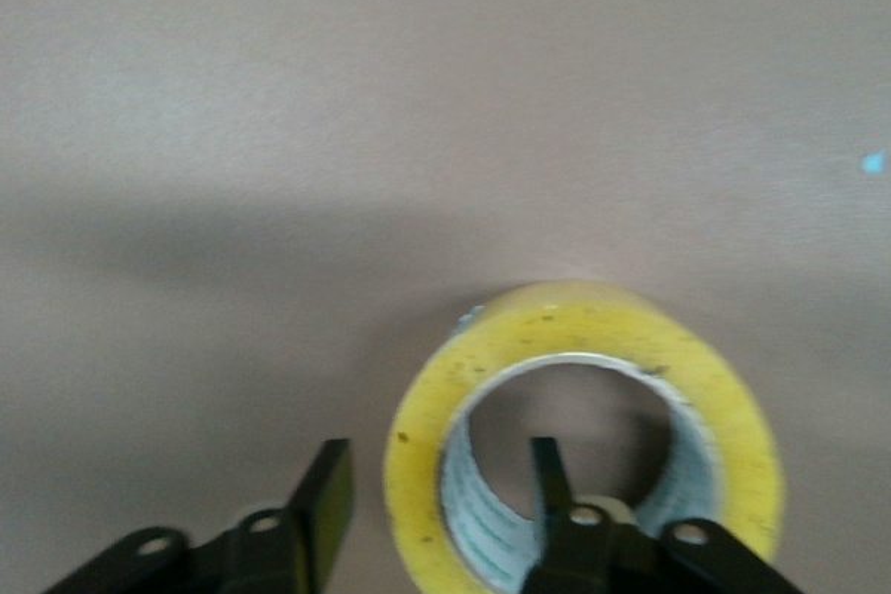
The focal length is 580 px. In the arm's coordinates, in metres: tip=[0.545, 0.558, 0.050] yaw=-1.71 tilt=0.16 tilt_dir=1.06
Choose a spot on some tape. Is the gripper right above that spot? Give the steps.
Tape: pixel (467, 545)
Going straight down, the gripper lands at: (441, 463)
Offset right in the picture ≈ 0.008 m
Offset up in the picture ≈ -0.022 m
Picture right, in the arm's axes = (cos(yaw), sin(yaw)) = (cos(-1.71), sin(-1.71)) = (-0.139, -0.990)
Picture up, in the arm's axes = (-sin(yaw), cos(yaw)) = (0.990, -0.139)
Move = offset right * picture right + offset up * picture up = 0.008 * (-0.139, -0.990) + (-0.022) * (0.990, -0.139) = (-0.023, -0.005) m
Target = tip + move = (0.545, 0.558) + (-0.023, -0.005) = (0.522, 0.553) m
Distance to move = sqrt((-0.023)^2 + (-0.005)^2) = 0.024 m
Lined up (within 0.02 m)? 0.024 >= 0.02, so no
